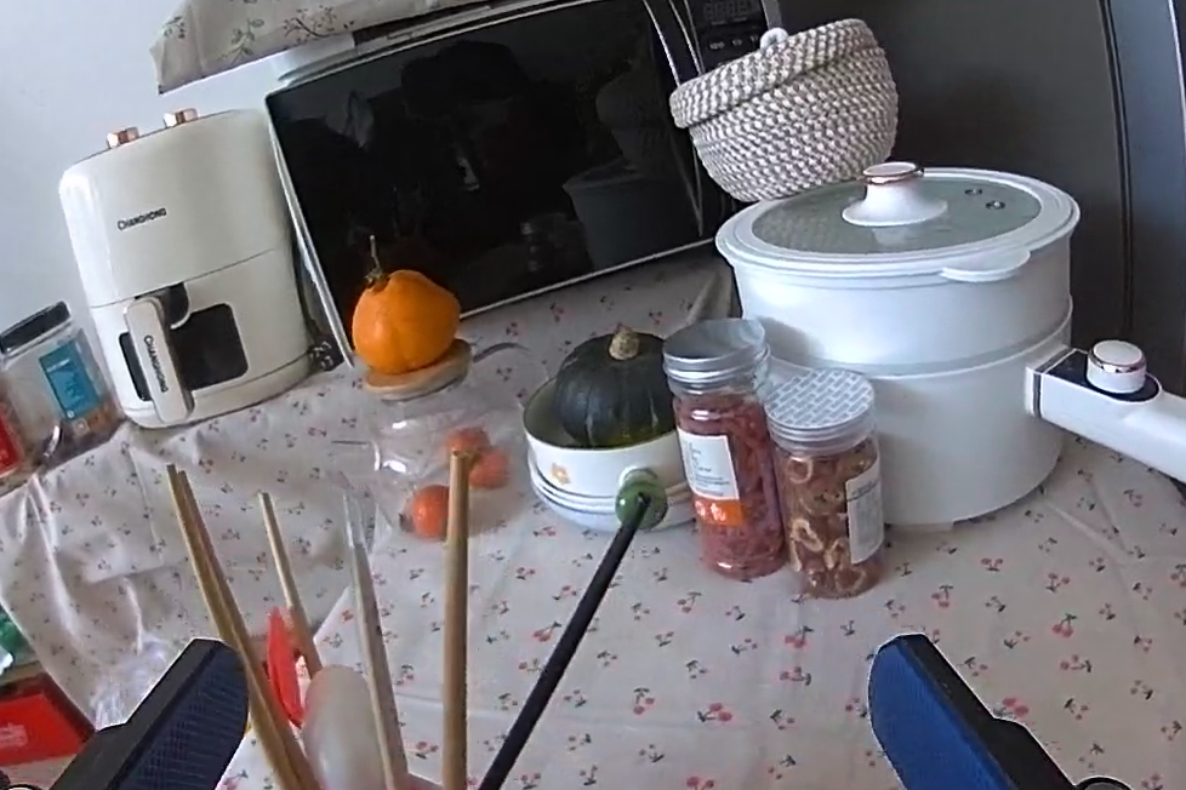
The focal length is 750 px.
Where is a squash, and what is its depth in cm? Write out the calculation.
Position in the image: (405, 319)
Opposite edges: (354, 307), (455, 341)
Apparent size = sqrt((455 - 354)**2 + (341 - 307)**2) = 107 px
Actual size ~ 7.8 cm
Depth = focal length * actual size / apparent size = 750 * 7.8 / 107 = 54.7 cm
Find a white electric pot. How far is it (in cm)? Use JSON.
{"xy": [930, 281], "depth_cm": 33.2}
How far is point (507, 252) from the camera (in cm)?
63.9
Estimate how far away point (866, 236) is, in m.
0.39
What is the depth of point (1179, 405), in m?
0.28
